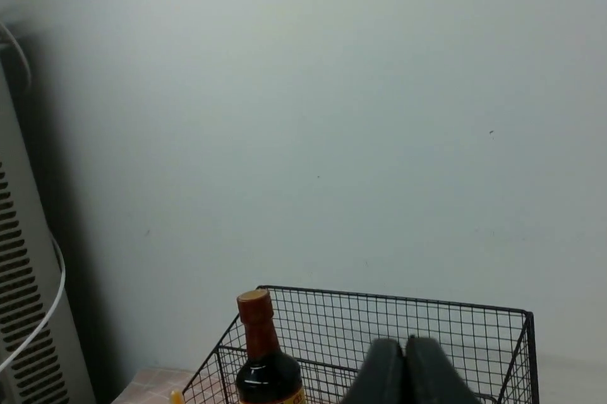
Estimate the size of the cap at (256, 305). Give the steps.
Physical size ≈ 3.2 cm
Endpoints: (239, 309), (272, 303)
Apparent size = √((272 − 239)² + (309 − 303)²) = 34 px
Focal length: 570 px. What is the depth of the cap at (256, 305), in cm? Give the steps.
Depth = focal length × physical size / apparent size = 570 × 3.2 / 34 = 53.6 cm
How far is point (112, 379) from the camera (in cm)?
134.1
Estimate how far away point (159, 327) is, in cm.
116.7
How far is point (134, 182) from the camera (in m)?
1.065
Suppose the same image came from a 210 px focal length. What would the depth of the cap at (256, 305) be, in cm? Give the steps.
Depth = focal length × physical size / apparent size = 210 × 3.2 / 34 = 19.8 cm
